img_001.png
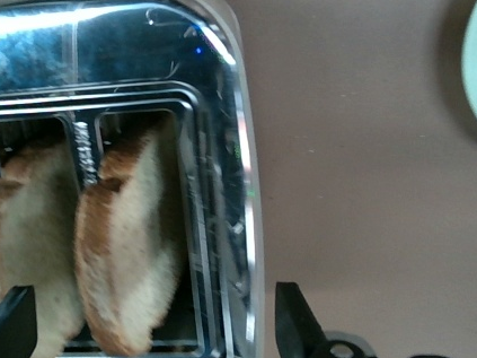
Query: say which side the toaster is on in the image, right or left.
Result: left
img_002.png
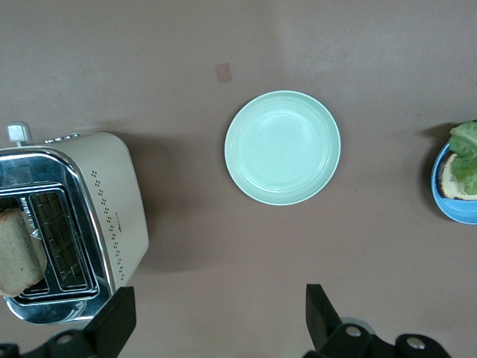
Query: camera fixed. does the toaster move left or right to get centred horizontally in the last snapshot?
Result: right
